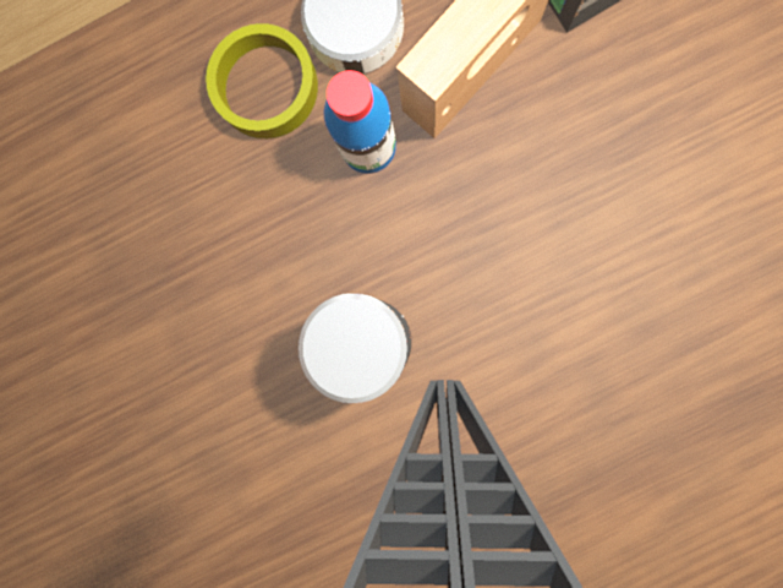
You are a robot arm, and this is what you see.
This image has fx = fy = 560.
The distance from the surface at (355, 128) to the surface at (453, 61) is 0.086 meters.
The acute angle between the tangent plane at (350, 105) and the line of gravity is 90°.
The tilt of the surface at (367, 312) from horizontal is 0°.
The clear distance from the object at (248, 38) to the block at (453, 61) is 0.078 meters.
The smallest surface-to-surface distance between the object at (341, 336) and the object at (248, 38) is 0.161 meters.
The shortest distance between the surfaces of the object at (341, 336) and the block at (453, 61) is 0.149 meters.
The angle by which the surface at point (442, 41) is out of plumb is 90°.
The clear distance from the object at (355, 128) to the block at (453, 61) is 0.019 meters.
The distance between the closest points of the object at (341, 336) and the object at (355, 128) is 0.110 meters.
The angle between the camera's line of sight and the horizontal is 85°.
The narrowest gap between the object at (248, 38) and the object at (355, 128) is 0.036 meters.
